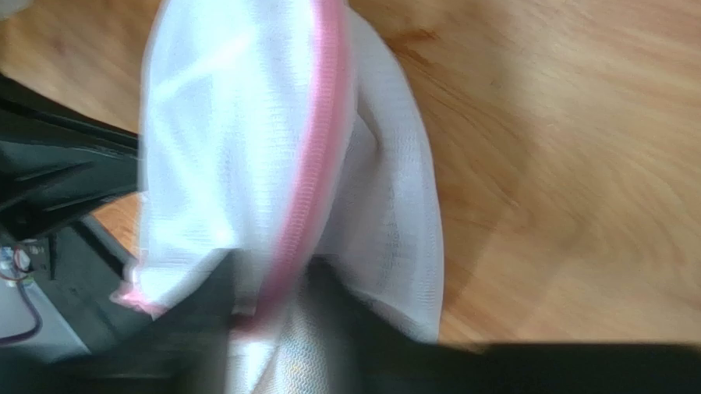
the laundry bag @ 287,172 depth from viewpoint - 12 cm
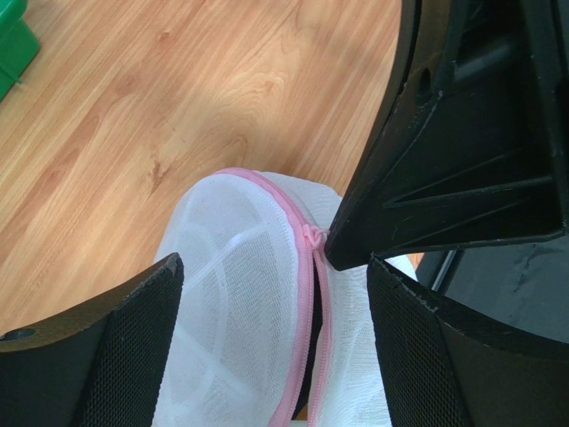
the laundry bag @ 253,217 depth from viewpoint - 17 cm
